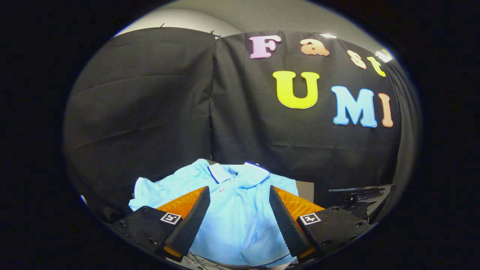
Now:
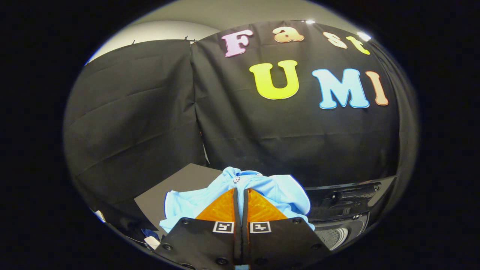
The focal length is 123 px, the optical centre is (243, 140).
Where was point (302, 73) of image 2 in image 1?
[322, 87]
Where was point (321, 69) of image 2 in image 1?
[341, 85]
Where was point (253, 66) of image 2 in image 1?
[277, 72]
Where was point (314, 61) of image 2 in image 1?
[334, 77]
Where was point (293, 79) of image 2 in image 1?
[313, 91]
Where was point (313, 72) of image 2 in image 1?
[332, 88]
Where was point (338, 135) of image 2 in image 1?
[345, 149]
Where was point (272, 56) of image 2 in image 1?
[296, 65]
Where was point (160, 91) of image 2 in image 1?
[177, 79]
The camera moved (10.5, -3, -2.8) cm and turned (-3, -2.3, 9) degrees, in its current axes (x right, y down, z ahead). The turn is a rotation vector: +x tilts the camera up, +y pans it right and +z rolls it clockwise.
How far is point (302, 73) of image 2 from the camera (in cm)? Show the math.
Match in image 1: (322, 87)
Lens distortion: too large to triangulate
Depth by eye ≈ 59.9 cm
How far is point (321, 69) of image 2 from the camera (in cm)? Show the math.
Match in image 1: (341, 85)
Lens distortion: too large to triangulate
Depth by eye ≈ 51.9 cm
